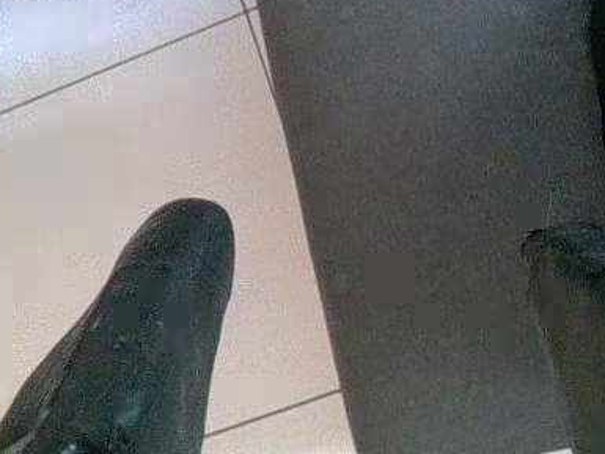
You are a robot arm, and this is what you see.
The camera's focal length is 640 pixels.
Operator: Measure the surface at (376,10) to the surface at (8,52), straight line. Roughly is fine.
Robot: 82 cm or so.
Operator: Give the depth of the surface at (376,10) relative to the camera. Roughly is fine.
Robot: 49 cm or so.
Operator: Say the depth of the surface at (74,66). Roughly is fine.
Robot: Approximately 103 cm.
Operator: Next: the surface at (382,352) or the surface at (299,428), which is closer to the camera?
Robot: The surface at (382,352) is closer to the camera.
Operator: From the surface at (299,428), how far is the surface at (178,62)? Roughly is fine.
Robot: Roughly 57 cm.
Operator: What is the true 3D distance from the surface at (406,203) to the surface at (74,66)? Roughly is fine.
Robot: About 77 cm, straight-line.
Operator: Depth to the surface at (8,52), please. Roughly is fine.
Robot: Somewhere near 107 cm.
